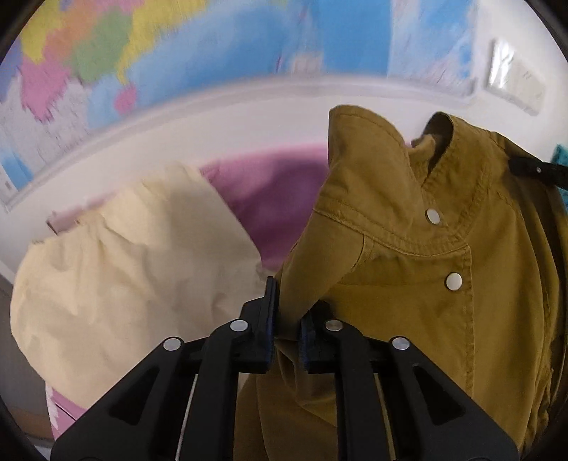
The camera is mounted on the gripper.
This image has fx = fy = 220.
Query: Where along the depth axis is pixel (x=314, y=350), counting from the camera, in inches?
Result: 2.7 inches
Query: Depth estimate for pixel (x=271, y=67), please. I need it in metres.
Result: 0.221 metres
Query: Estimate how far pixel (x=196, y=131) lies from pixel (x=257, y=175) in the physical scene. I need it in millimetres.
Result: 92 millimetres
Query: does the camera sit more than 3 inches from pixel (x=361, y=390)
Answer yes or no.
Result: no
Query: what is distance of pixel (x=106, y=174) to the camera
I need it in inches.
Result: 8.7 inches
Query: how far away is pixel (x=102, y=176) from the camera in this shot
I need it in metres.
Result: 0.220 metres
